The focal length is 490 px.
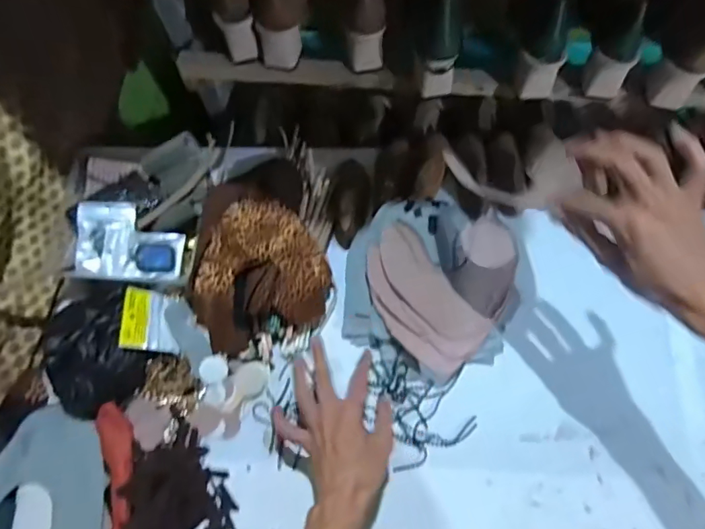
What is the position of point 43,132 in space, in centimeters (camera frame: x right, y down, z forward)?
(-43.2, -18.5, 69.4)

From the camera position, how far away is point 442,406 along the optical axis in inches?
24.53

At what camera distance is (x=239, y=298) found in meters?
0.618

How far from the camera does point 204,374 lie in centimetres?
62.9

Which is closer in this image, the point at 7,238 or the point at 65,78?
the point at 7,238

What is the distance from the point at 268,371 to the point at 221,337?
0.076m

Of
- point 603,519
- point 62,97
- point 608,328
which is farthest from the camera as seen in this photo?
point 62,97

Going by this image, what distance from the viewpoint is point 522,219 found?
695 mm

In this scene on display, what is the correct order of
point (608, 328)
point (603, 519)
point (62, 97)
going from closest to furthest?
point (603, 519), point (608, 328), point (62, 97)

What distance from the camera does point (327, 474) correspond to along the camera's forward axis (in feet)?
1.589

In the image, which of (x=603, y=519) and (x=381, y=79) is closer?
(x=603, y=519)

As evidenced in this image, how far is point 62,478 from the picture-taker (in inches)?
23.23

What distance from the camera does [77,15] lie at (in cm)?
76.7

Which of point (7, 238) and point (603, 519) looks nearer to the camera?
point (603, 519)

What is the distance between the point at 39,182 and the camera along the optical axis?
0.694 metres

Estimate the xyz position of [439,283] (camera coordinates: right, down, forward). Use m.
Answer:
(0.114, 0.024, 0.631)

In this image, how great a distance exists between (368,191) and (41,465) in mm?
544

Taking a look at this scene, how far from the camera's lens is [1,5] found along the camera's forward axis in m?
0.612

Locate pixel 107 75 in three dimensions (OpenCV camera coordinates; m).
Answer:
(-0.425, -0.330, 0.860)

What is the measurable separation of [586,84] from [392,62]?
0.263 metres

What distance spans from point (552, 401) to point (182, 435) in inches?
18.58

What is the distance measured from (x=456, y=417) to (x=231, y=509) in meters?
0.297

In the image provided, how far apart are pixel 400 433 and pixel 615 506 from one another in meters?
0.266
